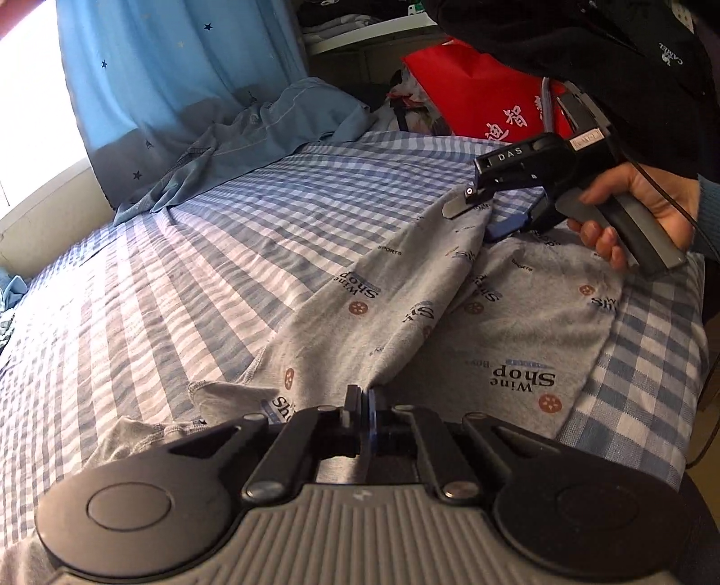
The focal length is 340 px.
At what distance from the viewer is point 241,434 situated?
0.263ft

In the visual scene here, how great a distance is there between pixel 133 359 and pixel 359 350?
0.890 ft

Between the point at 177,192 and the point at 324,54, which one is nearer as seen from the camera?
the point at 177,192

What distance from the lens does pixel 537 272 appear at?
29.9 cm

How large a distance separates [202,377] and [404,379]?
18.4cm

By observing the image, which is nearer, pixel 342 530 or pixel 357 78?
pixel 342 530

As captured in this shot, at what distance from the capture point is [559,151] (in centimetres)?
21.8

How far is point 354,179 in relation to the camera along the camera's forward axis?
61.3cm

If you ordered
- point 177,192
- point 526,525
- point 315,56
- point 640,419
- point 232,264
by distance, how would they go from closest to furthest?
point 526,525, point 640,419, point 232,264, point 177,192, point 315,56

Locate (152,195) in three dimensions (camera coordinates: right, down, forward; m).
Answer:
(-0.658, -0.362, 0.839)

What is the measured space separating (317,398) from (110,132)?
4.269 ft

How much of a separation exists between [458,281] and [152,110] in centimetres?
128.8

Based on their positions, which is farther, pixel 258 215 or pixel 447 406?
pixel 258 215

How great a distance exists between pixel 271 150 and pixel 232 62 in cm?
57.1

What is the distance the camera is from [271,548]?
0.043m

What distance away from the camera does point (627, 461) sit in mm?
147

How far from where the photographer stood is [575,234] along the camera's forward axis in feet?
1.097

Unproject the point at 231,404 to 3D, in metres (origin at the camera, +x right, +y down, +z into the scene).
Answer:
(-0.089, 0.062, 0.206)

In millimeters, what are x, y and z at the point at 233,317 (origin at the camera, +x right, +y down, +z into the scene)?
(-141, 7, 341)

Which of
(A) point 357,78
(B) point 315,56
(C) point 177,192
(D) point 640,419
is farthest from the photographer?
(A) point 357,78

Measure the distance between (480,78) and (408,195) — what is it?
11.29 inches

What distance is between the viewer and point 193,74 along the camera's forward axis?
0.930 meters

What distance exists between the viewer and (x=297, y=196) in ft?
1.956
